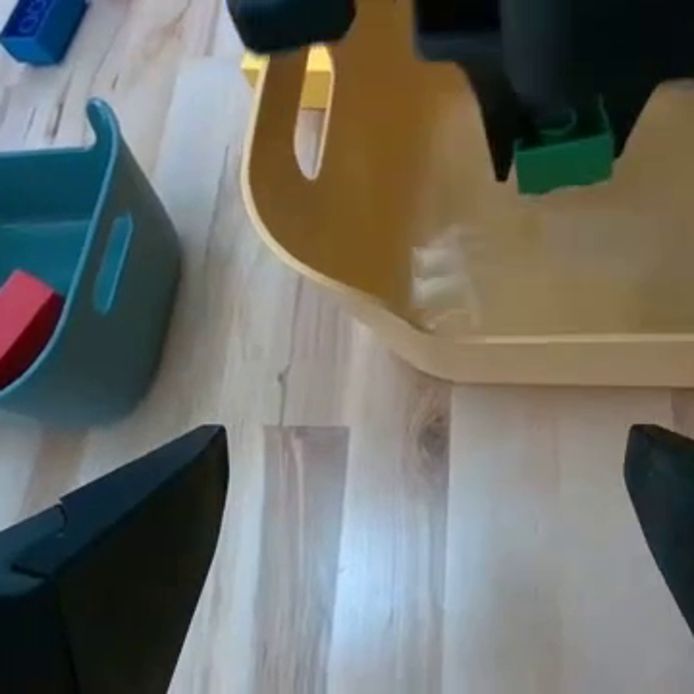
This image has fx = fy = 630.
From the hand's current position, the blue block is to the left.
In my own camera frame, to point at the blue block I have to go up.
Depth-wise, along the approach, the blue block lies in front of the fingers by 358 millimetres.
